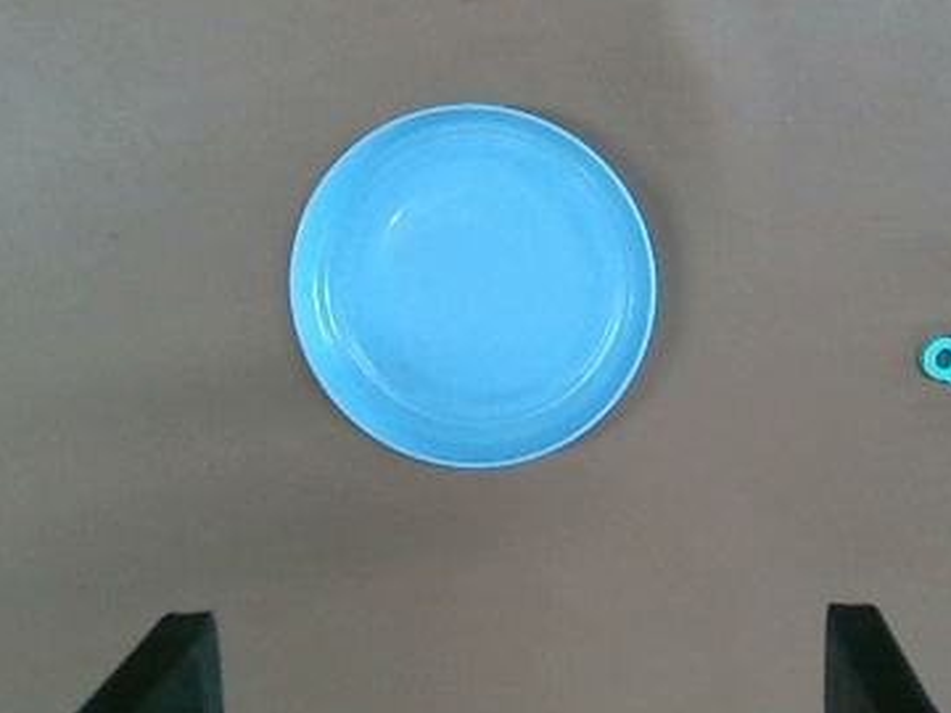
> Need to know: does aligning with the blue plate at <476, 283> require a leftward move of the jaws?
yep
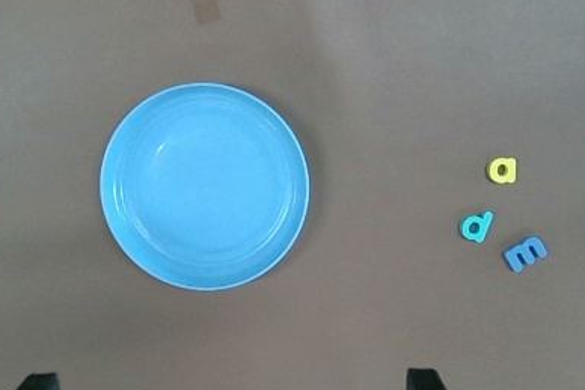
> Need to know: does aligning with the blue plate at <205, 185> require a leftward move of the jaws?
yep
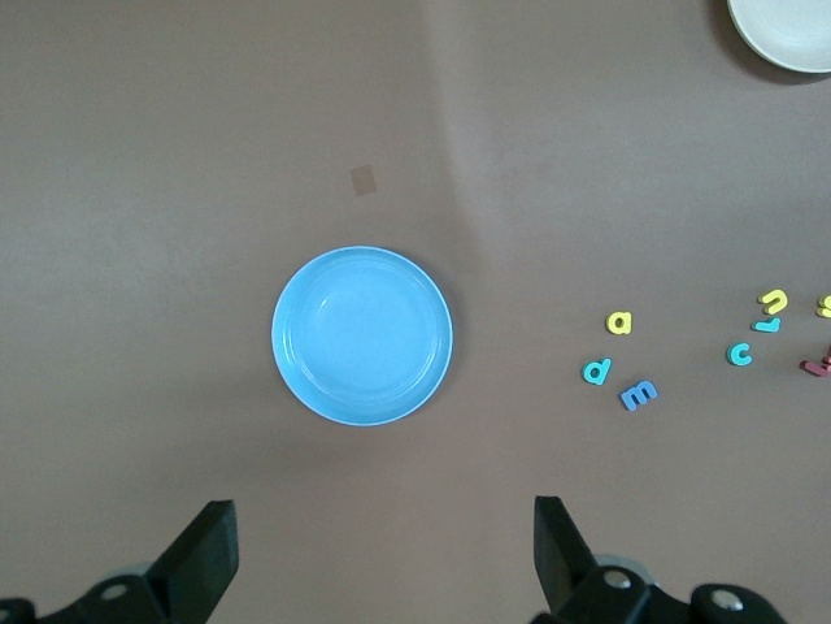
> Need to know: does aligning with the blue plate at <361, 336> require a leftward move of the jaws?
yep
